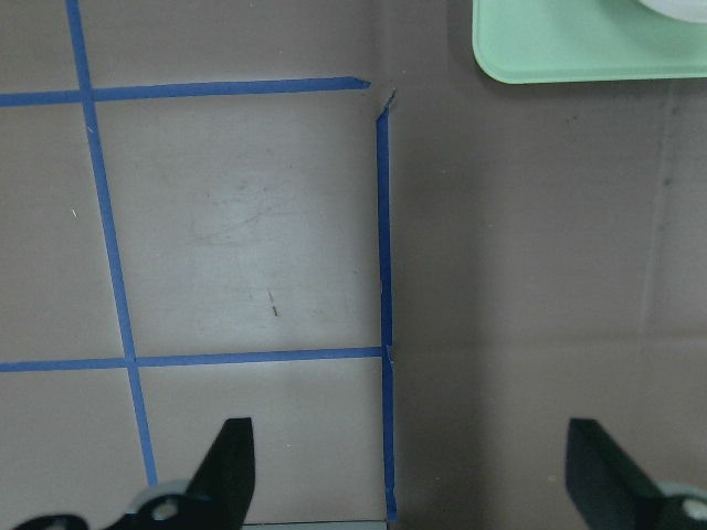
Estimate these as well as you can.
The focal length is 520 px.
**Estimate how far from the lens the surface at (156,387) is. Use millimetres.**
Roughly 496 mm.

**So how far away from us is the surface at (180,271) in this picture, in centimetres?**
Roughly 46.4 cm.

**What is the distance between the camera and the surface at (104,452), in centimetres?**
Roughly 51.6 cm.

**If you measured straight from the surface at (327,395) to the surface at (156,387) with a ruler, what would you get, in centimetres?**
Roughly 16.5 cm.

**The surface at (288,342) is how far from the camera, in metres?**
Roughly 0.485 m.

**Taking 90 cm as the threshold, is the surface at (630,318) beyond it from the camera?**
No.

